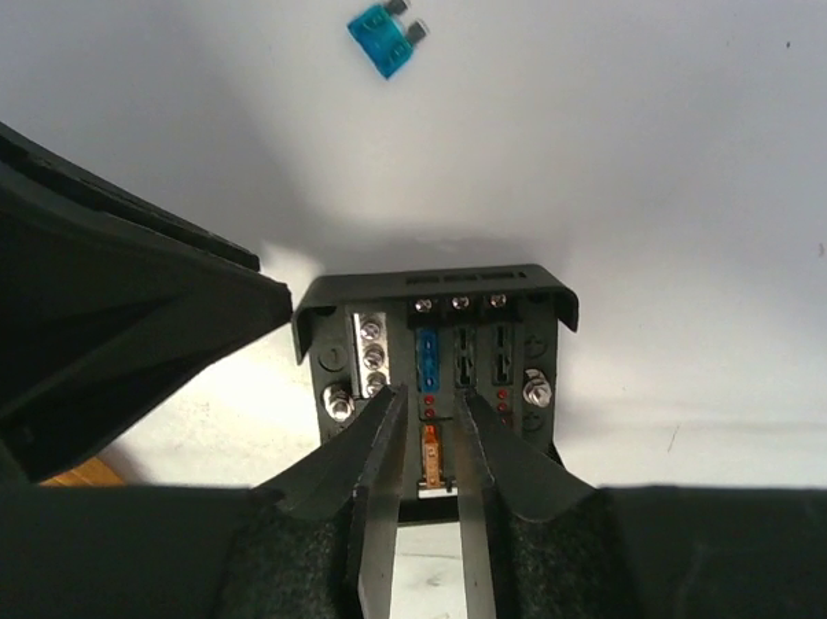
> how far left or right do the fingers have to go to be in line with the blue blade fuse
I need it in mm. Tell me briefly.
Just about 14 millimetres left.
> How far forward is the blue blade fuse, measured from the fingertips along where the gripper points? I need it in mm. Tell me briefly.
About 93 millimetres.
